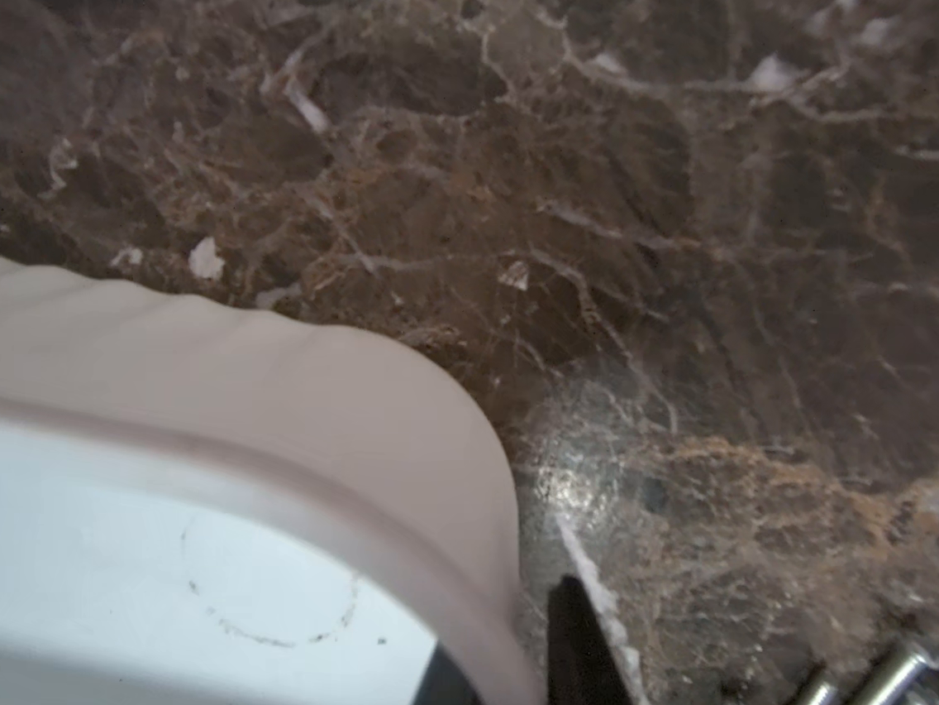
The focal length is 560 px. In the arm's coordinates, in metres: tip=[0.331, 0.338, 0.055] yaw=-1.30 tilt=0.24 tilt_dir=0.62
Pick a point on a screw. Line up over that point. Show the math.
Screw: at (888, 682)
Going straight down, the gripper lands at: (526, 482)
Offset right in the picture ≈ 0.091 m
Offset up in the picture ≈ -0.048 m
Picture right, in the arm's axes = (cos(yaw), sin(yaw)) = (cos(-1.30), sin(-1.30)) = (0.267, -0.964)
Picture up, in the arm's axes = (-sin(yaw), cos(yaw)) = (0.964, 0.267)
Move = offset right × picture right + offset up × picture up = 0.091 × (0.267, -0.964) + (-0.048) × (0.964, 0.267) = (-0.022, -0.101) m
Goal = tip + move = (0.331, 0.338) + (-0.022, -0.101) = (0.309, 0.237) m
Length of the move = √((-0.022)² + (-0.101)²) = 0.103 m
Lined up before the move (within 0.02 m)? 0.103 ≥ 0.02, so no
